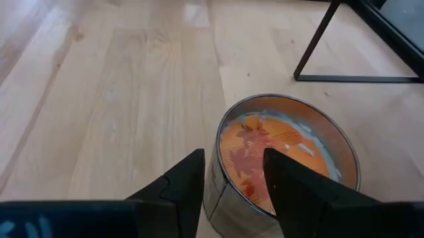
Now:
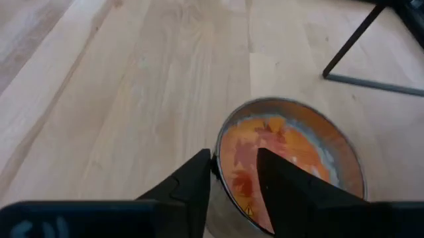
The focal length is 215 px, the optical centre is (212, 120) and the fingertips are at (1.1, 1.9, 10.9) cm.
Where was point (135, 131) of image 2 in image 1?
[111, 167]
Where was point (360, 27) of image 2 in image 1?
[321, 25]
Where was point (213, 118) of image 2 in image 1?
[191, 140]
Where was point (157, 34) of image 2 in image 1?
[123, 62]
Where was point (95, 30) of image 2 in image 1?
[57, 66]
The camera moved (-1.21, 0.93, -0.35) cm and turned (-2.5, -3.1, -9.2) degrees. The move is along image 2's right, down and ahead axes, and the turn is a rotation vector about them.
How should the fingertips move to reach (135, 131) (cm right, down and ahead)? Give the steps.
Match in image 1: (111, 167)
Lens distortion: small
Corrected for the turn = (111, 167) rotated by (2.5, 3.1, 9.2) degrees = (120, 141)
Shift in x = 120 − 135 = -15 px
Pixels from centre = 120 − 212 = -92 px
Depth = (focal length × move right − pixels from centre × move ahead) / shift = (215 × (-1.21) − (-92) × (-0.35)) / (-15) = (-260.15 − 32.2) / (-15) = -292.35 / (-15) = 19.5 cm
Right of the camera = (x − centre x) × depth / focal length = (135 − 212) × 19.5 / 215 = -7.0 cm
Down from the camera = (y − centre y) × depth / focal length = (131 − 120) × 19.5 / 215 = 1.0 cm
From the fingertips = (right, down, depth) − fingertips = (-7.0, 1.0, 19.5) − (1.1, 1.9, 10.9) = (-8.1, -0.9, 8.6) cm
Is that point where the fingertips would close? no
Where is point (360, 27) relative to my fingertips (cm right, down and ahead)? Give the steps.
Match in image 1: (321, 25)
Lens distortion: small
Corrected for the turn = (321, 25) rotated by (2.5, 3.1, 9.2) degrees = (354, 31)
Shift in x = 354 − 360 = -6 px, too small to triangulate
Depth ≈ 22.0 cm
Right of the camera ≈ 15.4 cm
Down from the camera ≈ -9.7 cm
From the fingertips = (right, down, depth) − fingertips = (15.4, -9.7, 22.0) − (1.1, 1.9, 10.9) = (14.3, -11.6, 11.1) cm
Is that point where the fingertips would close? no
